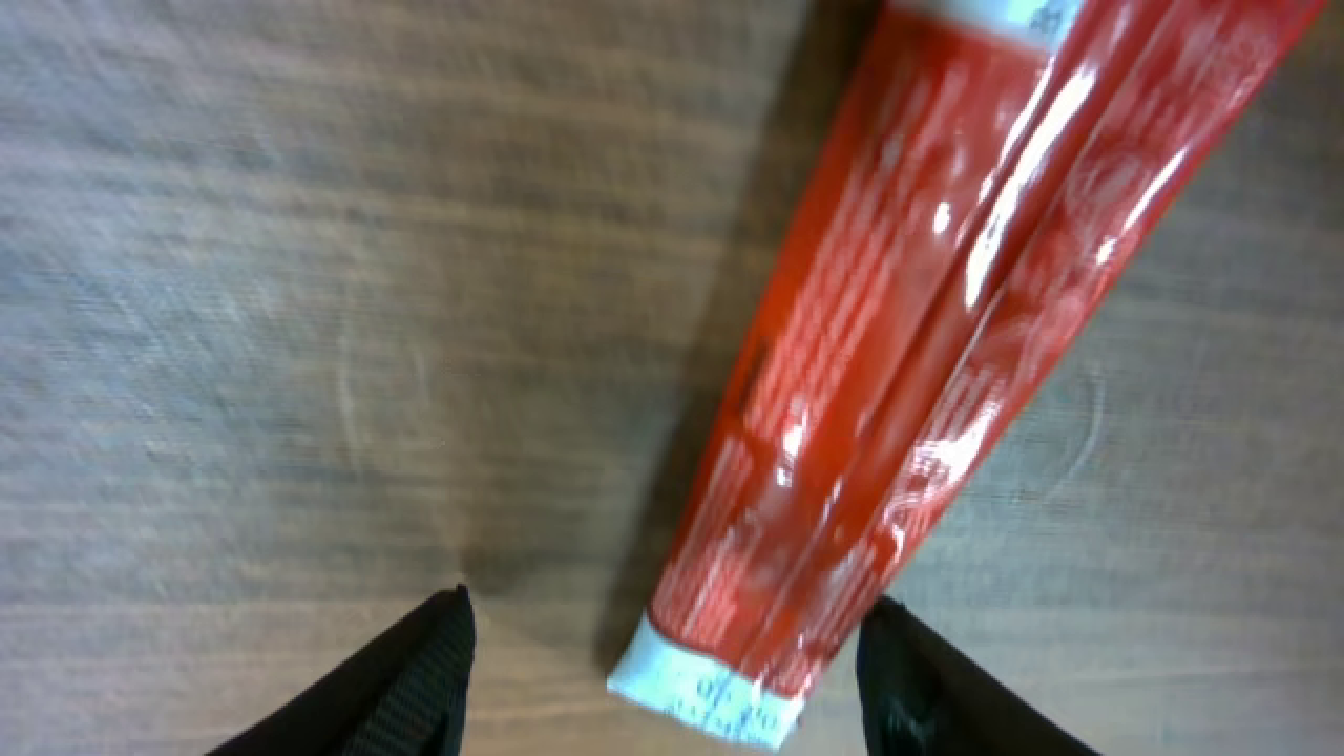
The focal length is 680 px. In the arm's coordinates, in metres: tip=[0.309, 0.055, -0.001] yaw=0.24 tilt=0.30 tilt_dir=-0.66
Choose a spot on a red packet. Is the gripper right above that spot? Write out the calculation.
Red packet: pixel (1038, 112)
Where the gripper would land: (664, 626)
Gap right in the picture: about 0.031 m
Gap up in the picture: about 0.070 m
Picture right, in the arm's axes = (cos(yaw), sin(yaw)) = (cos(0.24), sin(0.24)) = (0.971, 0.238)
Picture up, in the arm's axes = (-sin(yaw), cos(yaw)) = (-0.238, 0.971)
Move = gap right * picture right + gap up * picture up = 0.031 * (0.971, 0.238) + 0.070 * (-0.238, 0.971) = (0.013, 0.075) m
Goal = tip + move = (0.309, 0.055) + (0.013, 0.075) = (0.322, 0.130) m
Length of the move = sqrt(0.013^2 + 0.075^2) = 0.076 m
Lined up (within 0.02 m)? 0.076 >= 0.02, so no
